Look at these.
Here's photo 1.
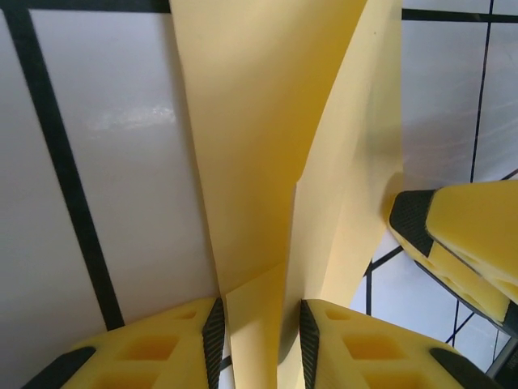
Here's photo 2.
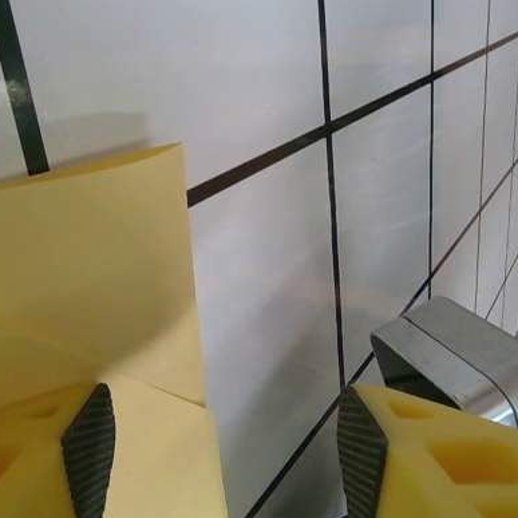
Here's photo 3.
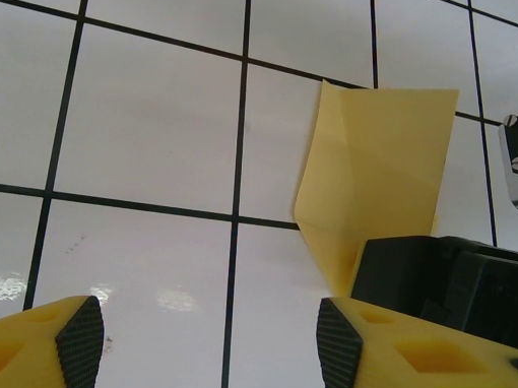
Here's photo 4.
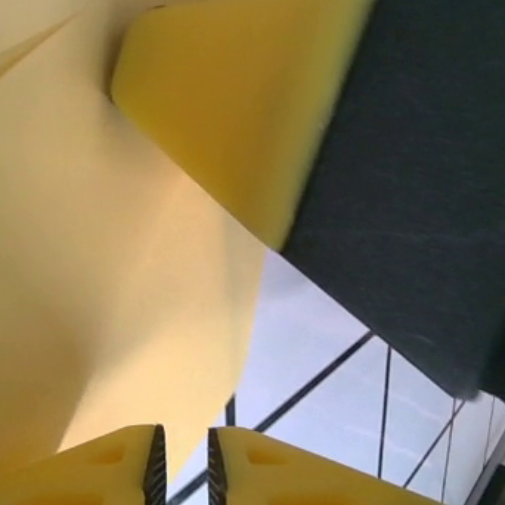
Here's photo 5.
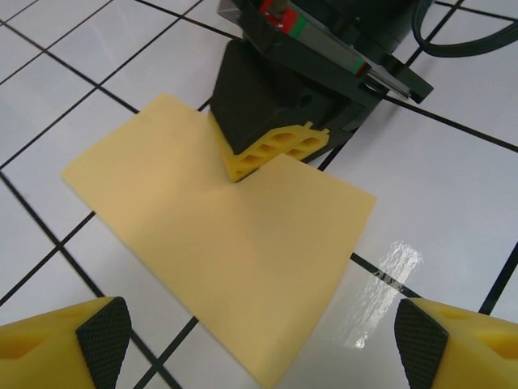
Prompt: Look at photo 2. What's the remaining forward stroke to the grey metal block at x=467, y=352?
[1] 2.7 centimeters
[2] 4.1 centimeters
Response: [1] 2.7 centimeters

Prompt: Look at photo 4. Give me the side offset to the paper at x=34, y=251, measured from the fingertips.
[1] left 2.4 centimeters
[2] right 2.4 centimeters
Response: [1] left 2.4 centimeters

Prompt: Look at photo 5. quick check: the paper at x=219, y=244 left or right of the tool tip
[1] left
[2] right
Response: [1] left

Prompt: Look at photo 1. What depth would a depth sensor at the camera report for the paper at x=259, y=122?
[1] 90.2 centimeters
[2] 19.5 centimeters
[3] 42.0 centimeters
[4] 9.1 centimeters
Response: [4] 9.1 centimeters

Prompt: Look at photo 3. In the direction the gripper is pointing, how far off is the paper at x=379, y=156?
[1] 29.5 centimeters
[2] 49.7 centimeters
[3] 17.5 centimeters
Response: [3] 17.5 centimeters

